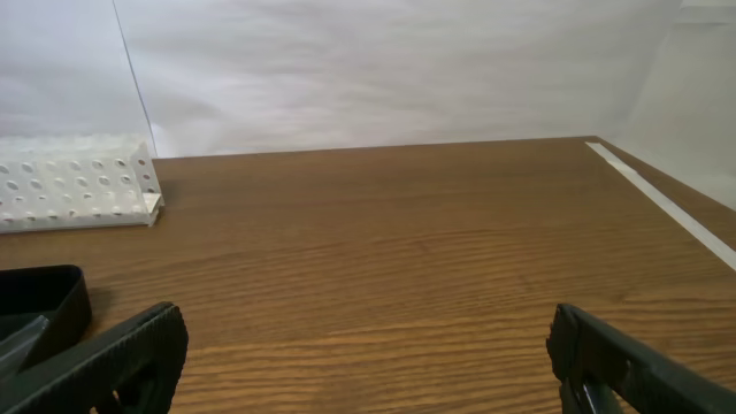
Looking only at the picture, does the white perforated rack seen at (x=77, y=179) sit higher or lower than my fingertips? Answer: higher
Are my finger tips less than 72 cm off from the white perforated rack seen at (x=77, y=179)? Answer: yes
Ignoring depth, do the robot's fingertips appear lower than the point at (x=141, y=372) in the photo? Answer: no
